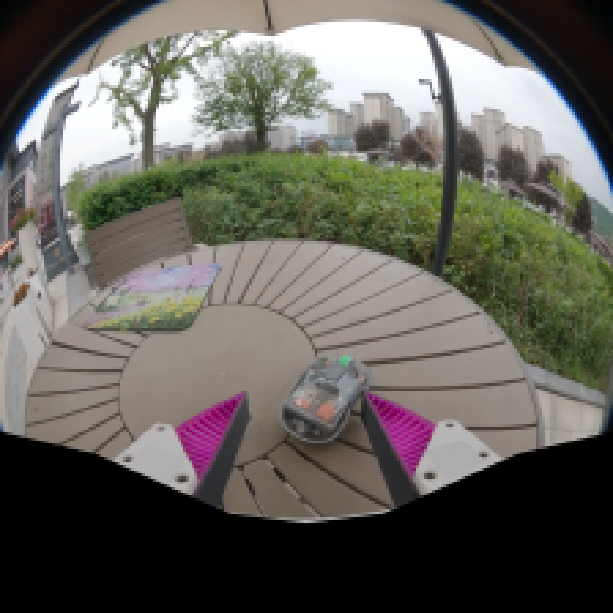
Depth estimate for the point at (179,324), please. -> 32.2 centimeters
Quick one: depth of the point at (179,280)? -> 43.7 centimeters
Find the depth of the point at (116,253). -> 75.0 centimeters
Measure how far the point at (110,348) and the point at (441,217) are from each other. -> 97.7 centimeters
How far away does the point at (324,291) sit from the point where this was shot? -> 39.3 centimeters
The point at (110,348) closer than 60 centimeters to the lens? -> yes
